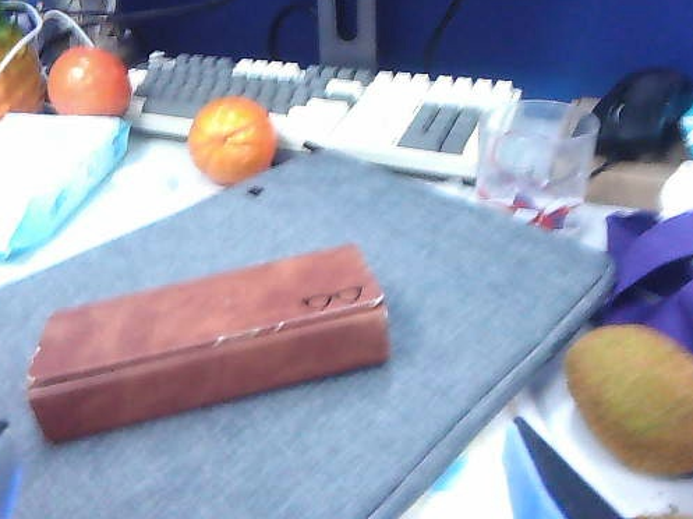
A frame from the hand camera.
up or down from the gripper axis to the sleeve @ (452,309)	down
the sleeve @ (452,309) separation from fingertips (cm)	26.1
